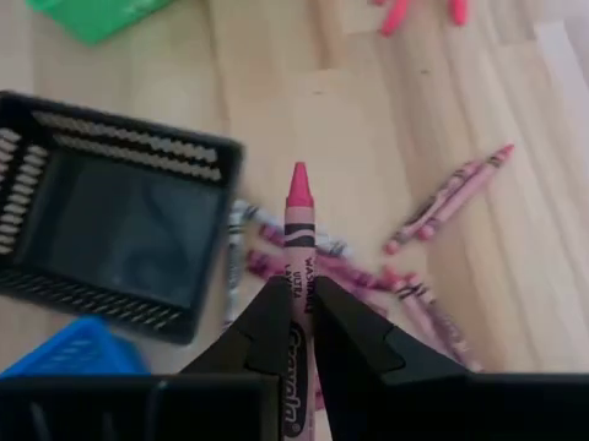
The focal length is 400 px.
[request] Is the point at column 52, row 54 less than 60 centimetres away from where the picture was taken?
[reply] Yes.
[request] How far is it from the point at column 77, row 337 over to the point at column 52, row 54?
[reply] 21.9 centimetres.
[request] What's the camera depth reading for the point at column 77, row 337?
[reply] 19.7 centimetres.
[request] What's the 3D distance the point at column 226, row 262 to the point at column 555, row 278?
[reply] 21.0 centimetres.
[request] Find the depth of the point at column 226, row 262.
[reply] 25.4 centimetres.
